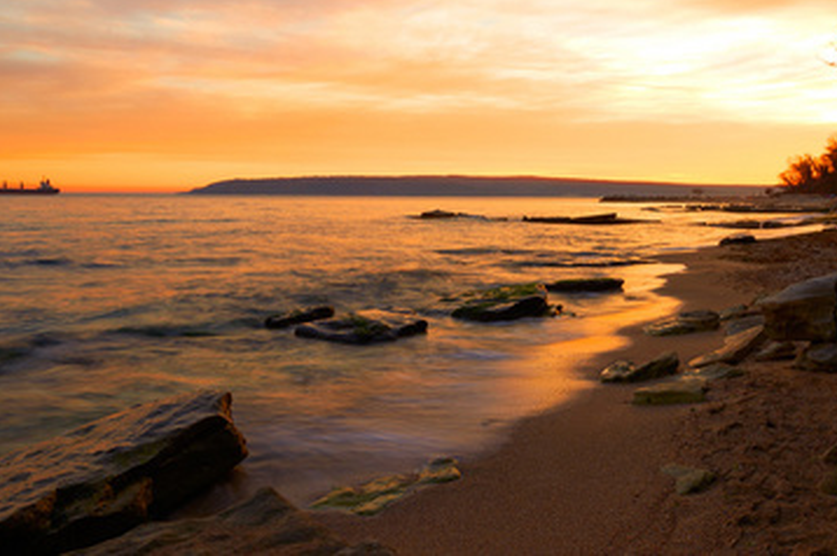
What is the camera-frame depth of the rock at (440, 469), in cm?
512.9
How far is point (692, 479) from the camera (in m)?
4.359
